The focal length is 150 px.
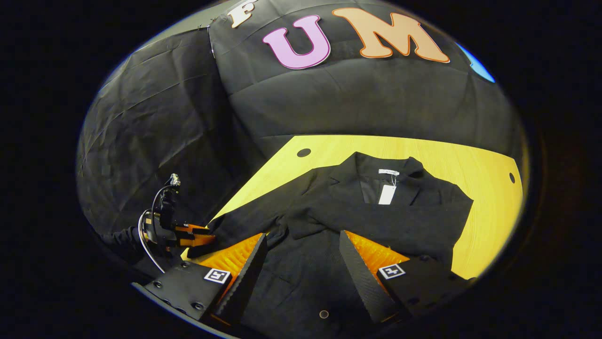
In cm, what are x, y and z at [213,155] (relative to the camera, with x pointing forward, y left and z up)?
(75.9, 46.8, 18.5)

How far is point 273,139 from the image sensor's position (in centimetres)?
86.9

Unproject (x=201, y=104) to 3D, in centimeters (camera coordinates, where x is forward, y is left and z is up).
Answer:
(62.3, 52.8, 49.9)

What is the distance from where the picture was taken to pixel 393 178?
31.0 cm

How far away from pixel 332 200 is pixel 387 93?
45.5 centimetres

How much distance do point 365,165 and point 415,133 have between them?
283mm

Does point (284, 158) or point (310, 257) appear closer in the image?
point (310, 257)

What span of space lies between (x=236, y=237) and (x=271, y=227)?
9.1 cm

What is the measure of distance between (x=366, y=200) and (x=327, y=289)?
21.9cm

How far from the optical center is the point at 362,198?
0.32m

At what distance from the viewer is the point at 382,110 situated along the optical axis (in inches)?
17.11

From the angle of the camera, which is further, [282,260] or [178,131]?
[178,131]

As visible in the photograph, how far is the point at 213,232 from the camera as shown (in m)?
0.36

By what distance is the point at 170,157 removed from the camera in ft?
1.79

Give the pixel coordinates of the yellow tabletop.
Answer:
(484, 188)

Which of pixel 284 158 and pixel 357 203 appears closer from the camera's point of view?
pixel 357 203

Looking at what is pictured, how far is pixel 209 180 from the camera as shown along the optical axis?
0.76m

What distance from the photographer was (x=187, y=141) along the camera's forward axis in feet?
2.01
